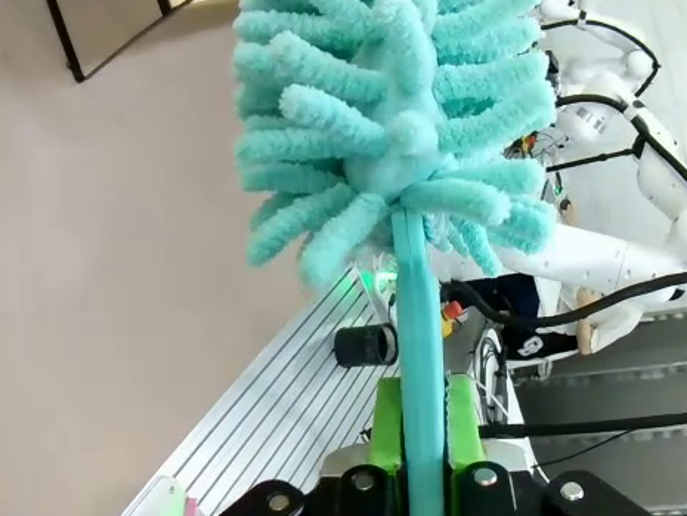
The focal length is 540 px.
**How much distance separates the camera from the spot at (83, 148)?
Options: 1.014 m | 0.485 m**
0.485 m

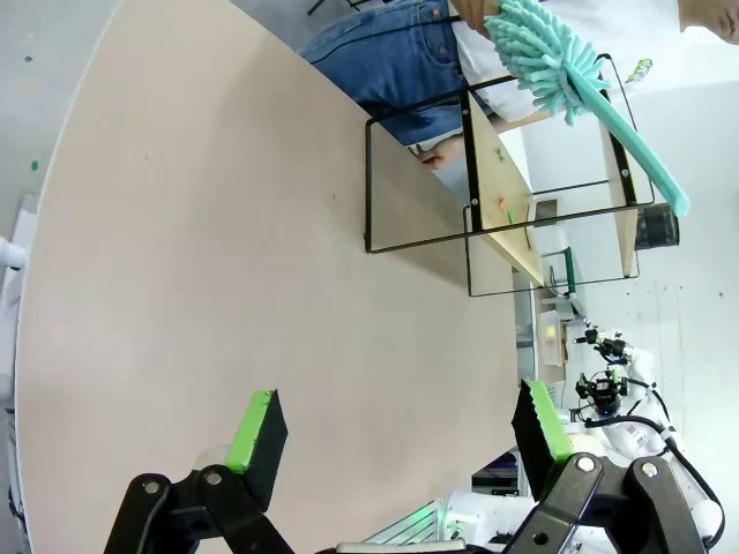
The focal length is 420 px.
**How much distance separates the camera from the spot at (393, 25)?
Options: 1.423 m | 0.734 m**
0.734 m

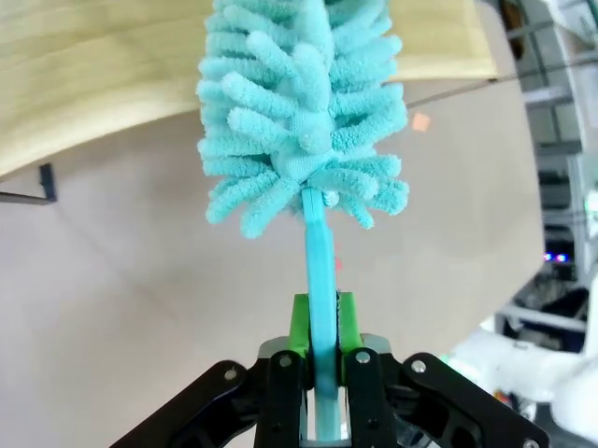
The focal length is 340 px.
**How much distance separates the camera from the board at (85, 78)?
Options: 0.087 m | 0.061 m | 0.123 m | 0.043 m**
0.123 m

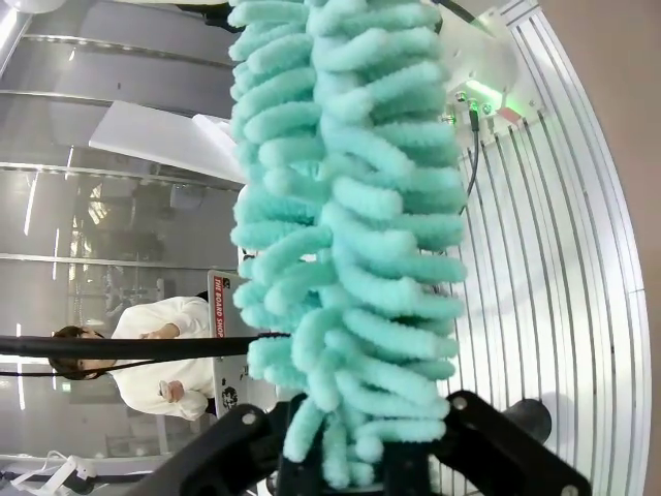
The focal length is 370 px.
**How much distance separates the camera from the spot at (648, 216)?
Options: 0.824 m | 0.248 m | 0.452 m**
0.248 m

